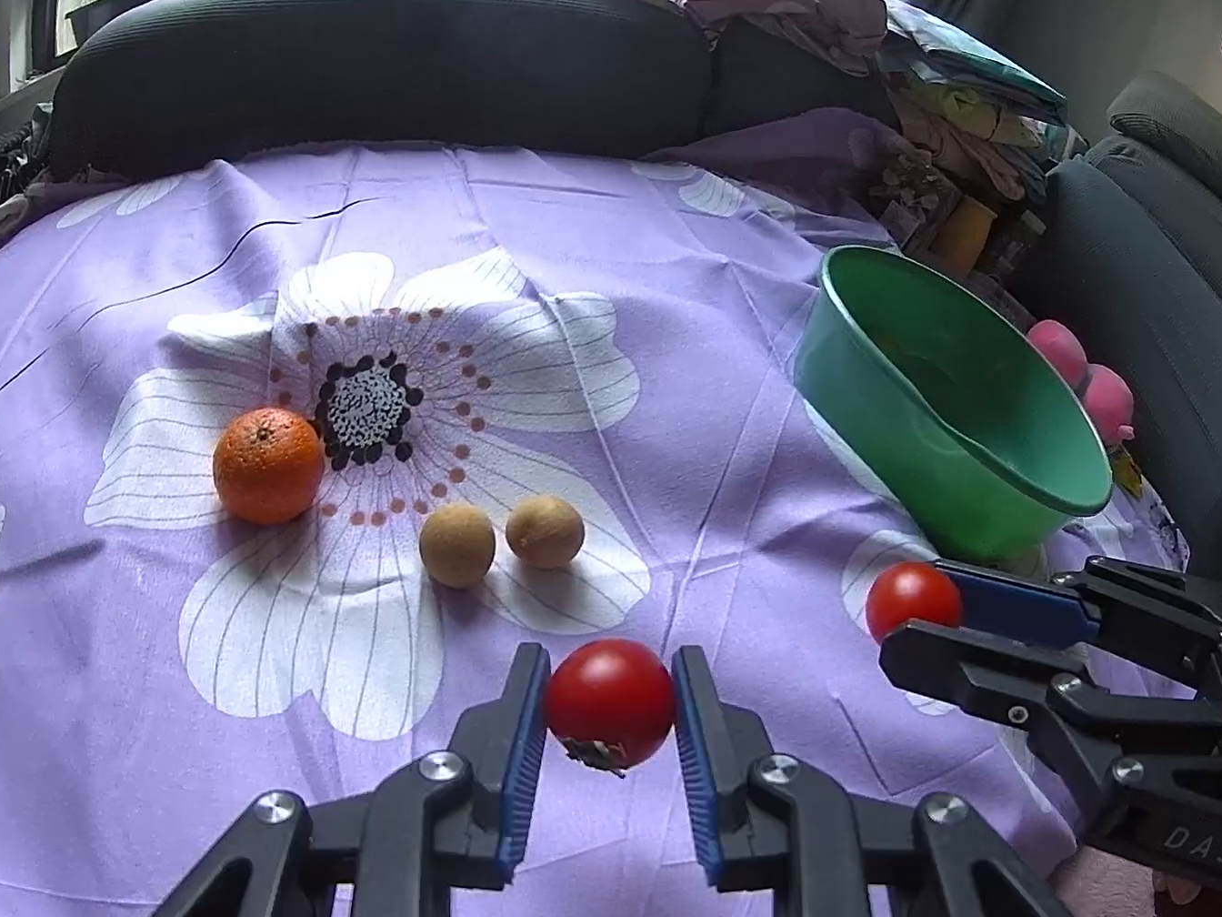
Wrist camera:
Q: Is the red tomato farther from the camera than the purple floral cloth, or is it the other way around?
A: the purple floral cloth
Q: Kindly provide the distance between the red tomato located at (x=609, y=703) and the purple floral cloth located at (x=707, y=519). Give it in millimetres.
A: around 128 mm
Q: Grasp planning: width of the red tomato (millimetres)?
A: around 26 mm
